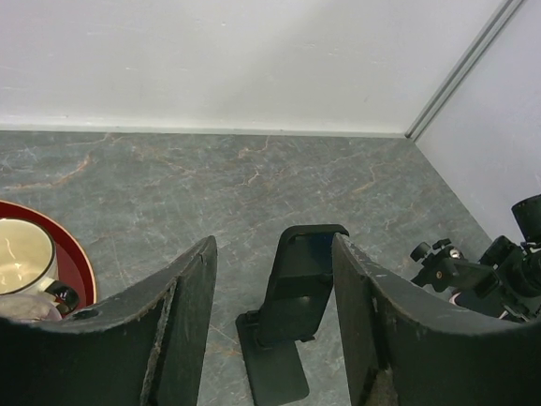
pixel (501, 231) depth (from camera) ... 79.5cm
farther item, pixel (537, 98) vs pixel (7, 234) ... pixel (537, 98)
camera-to-cream cup distance ... 35.9cm
